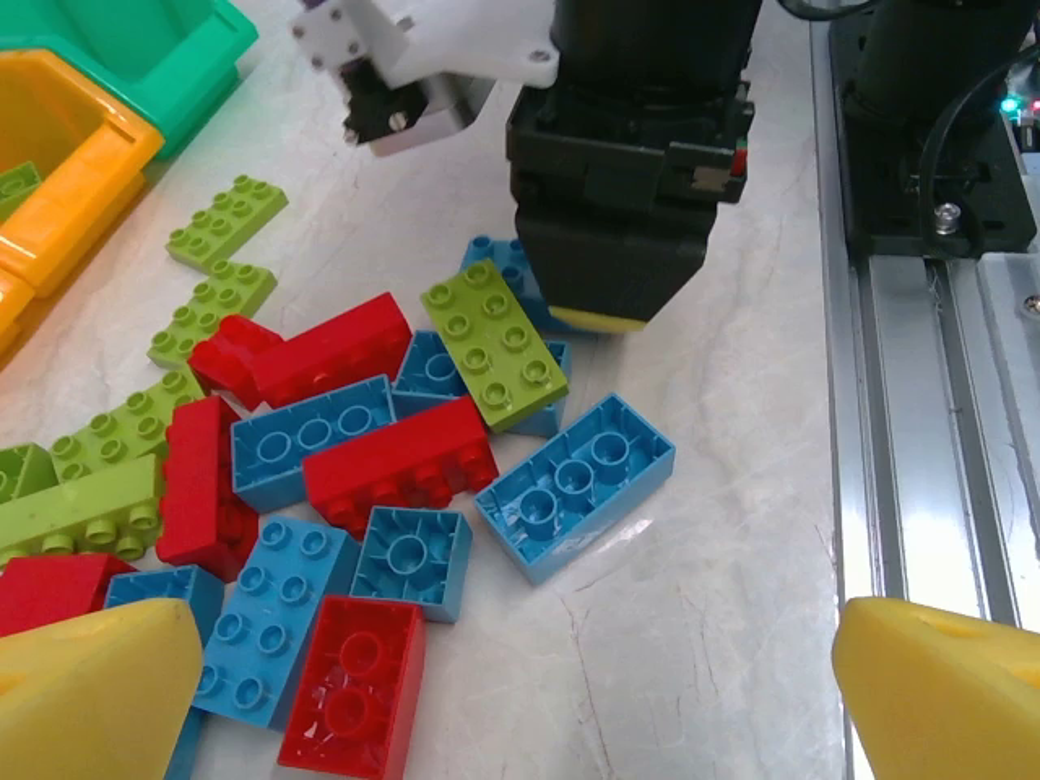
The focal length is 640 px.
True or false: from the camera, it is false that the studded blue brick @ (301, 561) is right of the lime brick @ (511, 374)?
true
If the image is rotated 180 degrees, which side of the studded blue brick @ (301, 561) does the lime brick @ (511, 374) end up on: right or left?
left
